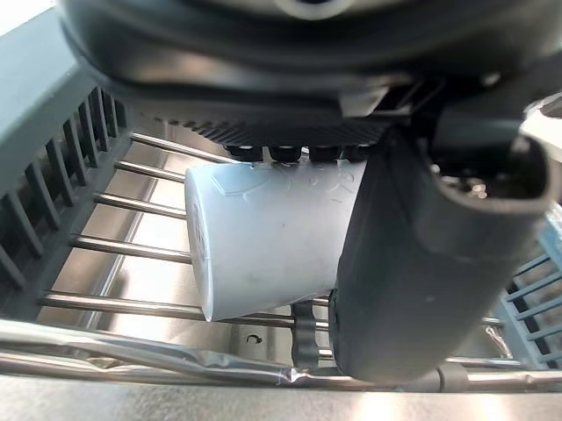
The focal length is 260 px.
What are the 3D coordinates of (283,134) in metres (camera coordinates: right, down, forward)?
(-0.002, -0.023, 0.067)

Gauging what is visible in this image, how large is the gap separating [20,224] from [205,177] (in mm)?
112

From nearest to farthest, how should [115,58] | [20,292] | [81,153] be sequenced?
[115,58] < [20,292] < [81,153]

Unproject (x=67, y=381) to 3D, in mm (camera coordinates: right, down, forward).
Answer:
(-66, 46, 77)

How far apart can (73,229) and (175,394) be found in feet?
0.455

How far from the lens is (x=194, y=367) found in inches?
3.59

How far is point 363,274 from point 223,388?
0.064 metres

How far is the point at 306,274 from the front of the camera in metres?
0.096

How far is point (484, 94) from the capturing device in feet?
0.150

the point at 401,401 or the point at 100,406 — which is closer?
the point at 100,406

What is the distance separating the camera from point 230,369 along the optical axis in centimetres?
9.5

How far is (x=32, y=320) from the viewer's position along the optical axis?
0.134 metres

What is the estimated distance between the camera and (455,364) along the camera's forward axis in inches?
5.29

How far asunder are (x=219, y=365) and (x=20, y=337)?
61 mm

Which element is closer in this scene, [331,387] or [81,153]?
[331,387]

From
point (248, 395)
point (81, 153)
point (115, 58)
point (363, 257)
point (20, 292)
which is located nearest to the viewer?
point (115, 58)

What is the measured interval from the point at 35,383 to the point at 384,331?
98mm

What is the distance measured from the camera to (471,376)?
0.428 feet

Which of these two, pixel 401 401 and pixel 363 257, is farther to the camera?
pixel 401 401

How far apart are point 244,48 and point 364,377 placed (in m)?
0.086

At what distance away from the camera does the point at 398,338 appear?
0.209 feet

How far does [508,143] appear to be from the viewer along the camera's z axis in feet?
0.162

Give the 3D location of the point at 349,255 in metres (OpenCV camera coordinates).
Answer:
(0.015, 0.008, 0.069)
